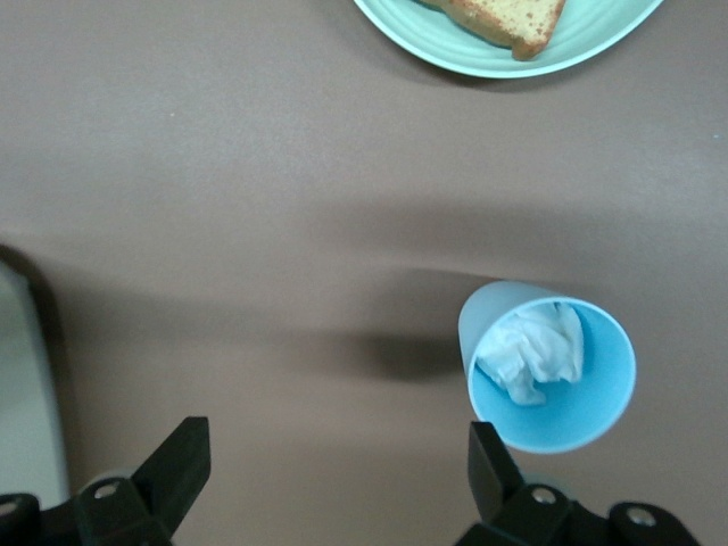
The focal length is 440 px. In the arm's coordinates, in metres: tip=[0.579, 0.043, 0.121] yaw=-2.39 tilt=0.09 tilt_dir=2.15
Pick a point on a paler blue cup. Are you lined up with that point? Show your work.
Paler blue cup: pixel (580, 410)
Where the gripper would land: (354, 339)
Offset right in the image ≈ 0.119 m
Offset up in the image ≈ -0.019 m
Image right, in the arm's axes = (cos(yaw), sin(yaw)) = (cos(-2.39), sin(-2.39)) = (-0.731, -0.683)
Image up, in the arm's axes = (-sin(yaw), cos(yaw)) = (0.683, -0.731)
Move = offset right × image right + offset up × image up = 0.119 × (-0.731, -0.683) + (-0.019) × (0.683, -0.731) = (-0.100, -0.067) m
Goal = tip + move = (0.579, 0.043) + (-0.100, -0.067) = (0.479, -0.024) m
Length of the move = √((-0.100)² + (-0.067)²) = 0.120 m
Lined up (within 0.02 m)? 0.120 ≥ 0.02, so no
